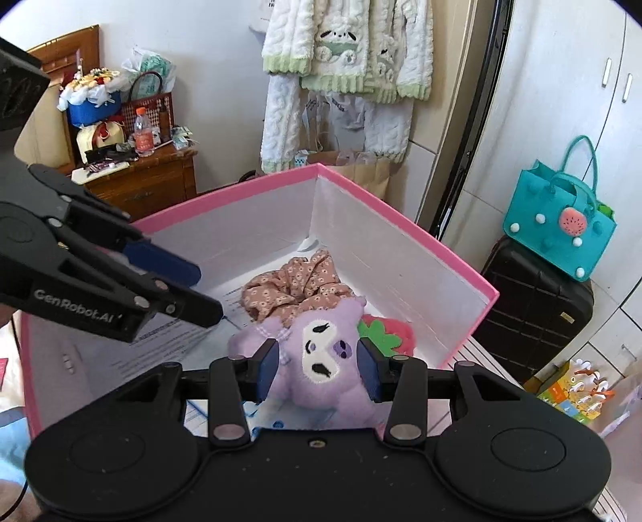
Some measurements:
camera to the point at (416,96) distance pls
81.4 cm
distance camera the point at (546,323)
64.3 cm
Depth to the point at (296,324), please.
22.4 cm
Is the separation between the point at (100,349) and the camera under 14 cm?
No
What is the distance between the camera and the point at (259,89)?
121.7 cm
